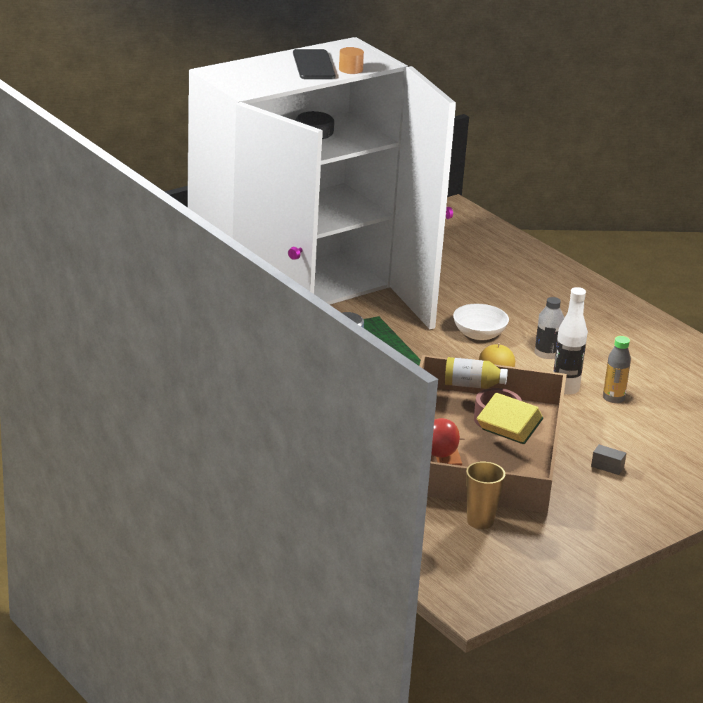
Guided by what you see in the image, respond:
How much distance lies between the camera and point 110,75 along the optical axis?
595.2 cm

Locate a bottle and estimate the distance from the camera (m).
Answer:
(473, 373), 3.715 m

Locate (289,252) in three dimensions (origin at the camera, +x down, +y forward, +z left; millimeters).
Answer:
(-202, 3737, 127)

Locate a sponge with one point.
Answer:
(510, 418)

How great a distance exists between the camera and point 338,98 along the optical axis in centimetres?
412.0

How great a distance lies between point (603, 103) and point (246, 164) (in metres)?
2.655

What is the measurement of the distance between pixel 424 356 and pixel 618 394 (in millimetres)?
414

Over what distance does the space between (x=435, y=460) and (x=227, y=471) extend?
1.562 feet

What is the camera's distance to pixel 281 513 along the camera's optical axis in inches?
126.00

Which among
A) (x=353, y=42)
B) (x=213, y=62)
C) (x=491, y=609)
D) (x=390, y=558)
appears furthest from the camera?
(x=213, y=62)

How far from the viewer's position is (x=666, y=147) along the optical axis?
6.246 meters

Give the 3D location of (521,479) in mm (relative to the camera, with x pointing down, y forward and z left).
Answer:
(241, 3432, -319)

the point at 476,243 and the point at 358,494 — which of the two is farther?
the point at 476,243

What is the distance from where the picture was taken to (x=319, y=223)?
4054 mm

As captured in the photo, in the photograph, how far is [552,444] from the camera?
3.662 meters

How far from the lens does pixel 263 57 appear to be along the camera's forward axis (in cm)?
393.2

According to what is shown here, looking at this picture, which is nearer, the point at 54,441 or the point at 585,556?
the point at 585,556

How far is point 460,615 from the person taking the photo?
10.432 ft

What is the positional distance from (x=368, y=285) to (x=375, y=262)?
6.6 centimetres
